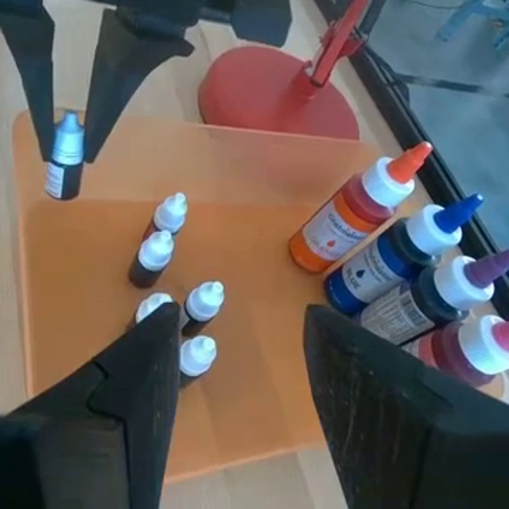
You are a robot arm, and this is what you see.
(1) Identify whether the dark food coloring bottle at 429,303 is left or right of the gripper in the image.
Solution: right
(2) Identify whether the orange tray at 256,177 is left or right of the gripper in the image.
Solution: right
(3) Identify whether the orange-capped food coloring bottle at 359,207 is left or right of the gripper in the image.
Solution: right
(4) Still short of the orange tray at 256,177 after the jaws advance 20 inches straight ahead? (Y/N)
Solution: N
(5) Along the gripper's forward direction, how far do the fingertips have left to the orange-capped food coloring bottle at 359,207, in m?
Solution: 0.188 meters
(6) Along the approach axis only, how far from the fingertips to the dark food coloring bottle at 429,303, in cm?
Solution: 14.5 centimeters
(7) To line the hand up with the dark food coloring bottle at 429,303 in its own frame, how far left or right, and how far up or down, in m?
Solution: right by 0.123 meters, down by 0.065 meters
